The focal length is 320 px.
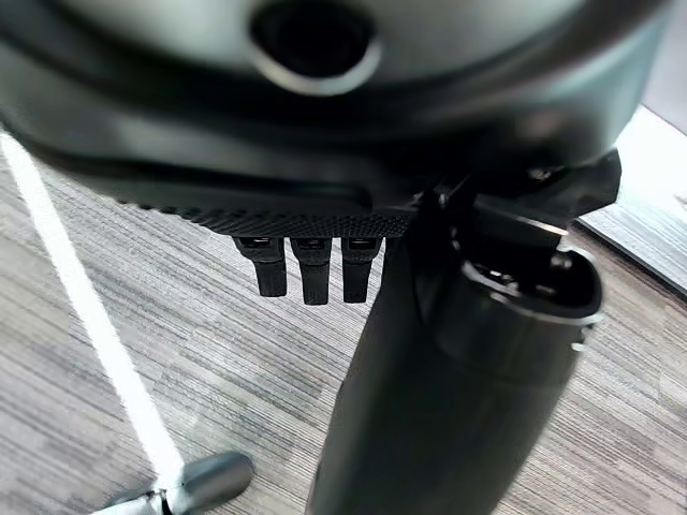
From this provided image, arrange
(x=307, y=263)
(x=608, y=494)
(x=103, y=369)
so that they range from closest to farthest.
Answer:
1. (x=307, y=263)
2. (x=103, y=369)
3. (x=608, y=494)

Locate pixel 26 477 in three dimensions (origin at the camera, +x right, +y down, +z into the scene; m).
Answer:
(-0.492, 0.308, 0.466)

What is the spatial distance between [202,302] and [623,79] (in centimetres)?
62.4

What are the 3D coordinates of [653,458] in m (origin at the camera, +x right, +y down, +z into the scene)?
(0.653, 0.419, 0.713)

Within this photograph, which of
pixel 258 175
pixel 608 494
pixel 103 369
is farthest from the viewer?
pixel 608 494

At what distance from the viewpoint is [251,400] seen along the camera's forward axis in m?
0.558

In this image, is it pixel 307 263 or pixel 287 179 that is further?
pixel 307 263

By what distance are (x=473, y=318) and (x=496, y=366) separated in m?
0.011

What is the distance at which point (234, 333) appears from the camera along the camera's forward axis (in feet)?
1.899

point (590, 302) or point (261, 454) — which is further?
point (261, 454)

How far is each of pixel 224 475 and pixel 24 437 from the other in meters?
0.304

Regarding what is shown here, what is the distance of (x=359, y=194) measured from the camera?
0.213ft

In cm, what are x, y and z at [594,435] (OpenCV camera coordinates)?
(49.6, 34.9, 68.6)

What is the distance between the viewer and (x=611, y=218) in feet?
2.580

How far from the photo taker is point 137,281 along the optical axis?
563 millimetres

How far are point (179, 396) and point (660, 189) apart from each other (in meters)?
1.165

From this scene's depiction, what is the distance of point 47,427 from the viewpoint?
1.593 ft

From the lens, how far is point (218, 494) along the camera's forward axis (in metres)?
0.488

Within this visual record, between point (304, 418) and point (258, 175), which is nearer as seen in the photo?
point (258, 175)

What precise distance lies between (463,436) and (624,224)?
0.965m

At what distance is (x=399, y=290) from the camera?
0.242ft

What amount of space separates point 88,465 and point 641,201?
1260 millimetres

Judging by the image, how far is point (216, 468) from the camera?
1.631 feet
